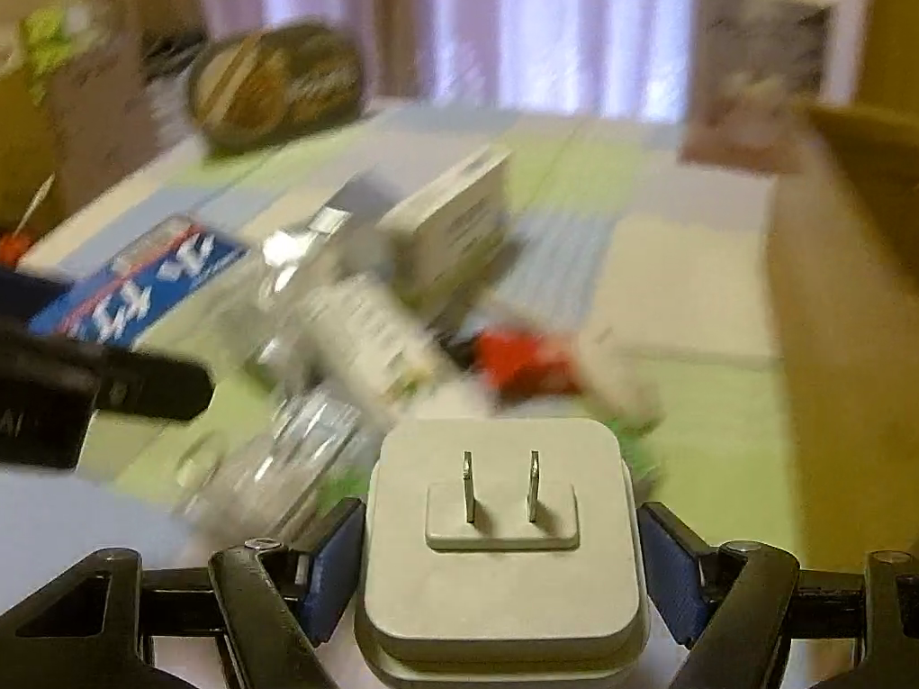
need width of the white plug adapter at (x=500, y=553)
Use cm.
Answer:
4.6 cm
